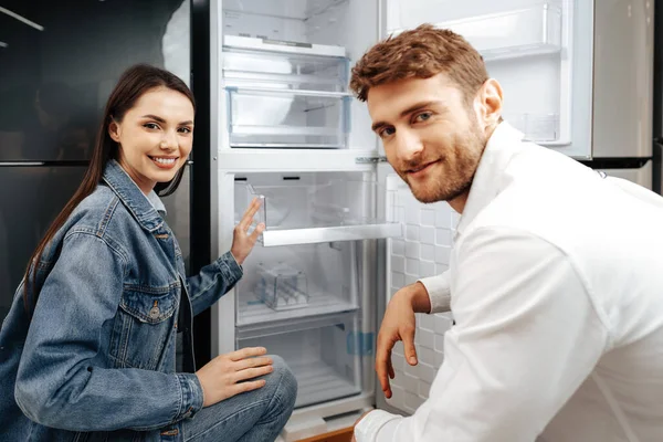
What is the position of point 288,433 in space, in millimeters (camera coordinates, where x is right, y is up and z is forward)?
(-141, -705, 1738)

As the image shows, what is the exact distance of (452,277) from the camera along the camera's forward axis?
842 millimetres

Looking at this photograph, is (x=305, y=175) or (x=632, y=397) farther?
(x=305, y=175)

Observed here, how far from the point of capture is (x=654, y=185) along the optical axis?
1.50 m

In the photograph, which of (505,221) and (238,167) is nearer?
(505,221)

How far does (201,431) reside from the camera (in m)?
1.15

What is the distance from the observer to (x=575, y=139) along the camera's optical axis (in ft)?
4.71

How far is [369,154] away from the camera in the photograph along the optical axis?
73.4 inches

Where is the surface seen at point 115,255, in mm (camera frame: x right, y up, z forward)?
(-421, -68, 1023)

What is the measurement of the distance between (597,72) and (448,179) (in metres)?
0.80

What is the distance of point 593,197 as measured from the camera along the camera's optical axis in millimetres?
705

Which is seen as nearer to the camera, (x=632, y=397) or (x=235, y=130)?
(x=632, y=397)

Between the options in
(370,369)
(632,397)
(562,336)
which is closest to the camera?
(562,336)

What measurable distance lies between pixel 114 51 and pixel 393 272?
1.10 m

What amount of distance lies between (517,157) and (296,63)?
1.33 meters

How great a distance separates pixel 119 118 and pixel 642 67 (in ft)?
4.61

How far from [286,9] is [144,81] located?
0.99 meters

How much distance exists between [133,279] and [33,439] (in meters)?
0.37

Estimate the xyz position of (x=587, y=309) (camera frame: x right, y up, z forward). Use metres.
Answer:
(0.30, -0.10, 0.61)

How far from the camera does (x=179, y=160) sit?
4.27 feet

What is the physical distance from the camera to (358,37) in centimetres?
189

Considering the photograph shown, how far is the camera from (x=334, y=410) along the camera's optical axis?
6.14 ft

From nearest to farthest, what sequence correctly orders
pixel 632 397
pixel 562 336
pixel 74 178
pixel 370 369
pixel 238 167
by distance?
pixel 562 336 → pixel 632 397 → pixel 74 178 → pixel 238 167 → pixel 370 369
